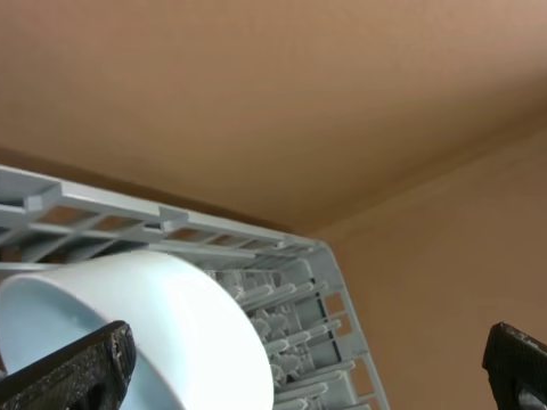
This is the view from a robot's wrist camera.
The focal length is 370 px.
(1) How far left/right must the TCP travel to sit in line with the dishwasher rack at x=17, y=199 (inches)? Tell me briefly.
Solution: 5.7in left or so.
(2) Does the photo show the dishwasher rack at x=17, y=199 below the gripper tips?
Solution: No.
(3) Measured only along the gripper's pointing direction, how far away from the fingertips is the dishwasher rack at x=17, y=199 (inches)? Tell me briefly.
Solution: The dishwasher rack at x=17, y=199 is 3.6in ahead.
